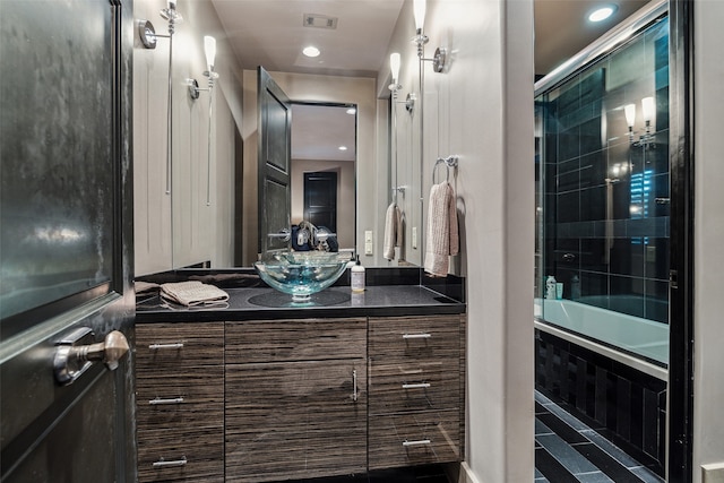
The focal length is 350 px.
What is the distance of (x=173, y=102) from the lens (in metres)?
1.62

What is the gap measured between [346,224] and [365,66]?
2.97ft

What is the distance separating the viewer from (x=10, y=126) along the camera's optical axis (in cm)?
48

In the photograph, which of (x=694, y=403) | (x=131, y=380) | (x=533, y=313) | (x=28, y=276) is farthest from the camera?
(x=694, y=403)

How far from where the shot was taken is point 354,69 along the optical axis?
1997mm

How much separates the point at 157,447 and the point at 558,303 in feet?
9.83

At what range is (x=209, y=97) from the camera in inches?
72.2

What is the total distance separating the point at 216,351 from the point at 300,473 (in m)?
0.59

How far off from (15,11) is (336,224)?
1576mm

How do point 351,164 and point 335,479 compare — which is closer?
point 335,479

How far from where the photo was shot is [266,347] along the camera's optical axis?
4.51 ft

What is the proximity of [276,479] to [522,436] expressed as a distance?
3.09 ft

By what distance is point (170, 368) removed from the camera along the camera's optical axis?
133 centimetres

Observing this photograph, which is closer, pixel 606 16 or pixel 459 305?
pixel 459 305

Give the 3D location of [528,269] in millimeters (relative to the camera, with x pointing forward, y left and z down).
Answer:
(1194, -565, 96)

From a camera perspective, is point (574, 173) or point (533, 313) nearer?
point (533, 313)

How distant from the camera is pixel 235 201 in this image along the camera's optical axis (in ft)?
6.23

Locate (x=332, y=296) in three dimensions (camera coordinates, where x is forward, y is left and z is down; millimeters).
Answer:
(1696, 144, 266)

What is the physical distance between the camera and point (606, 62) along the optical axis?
2656 millimetres

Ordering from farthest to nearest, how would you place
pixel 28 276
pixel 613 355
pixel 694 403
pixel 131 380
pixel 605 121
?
pixel 605 121, pixel 613 355, pixel 694 403, pixel 131 380, pixel 28 276

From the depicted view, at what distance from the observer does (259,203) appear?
1913mm

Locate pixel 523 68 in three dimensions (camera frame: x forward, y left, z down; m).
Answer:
(1.16, -0.53, -0.57)

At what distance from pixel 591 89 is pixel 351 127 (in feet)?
7.05
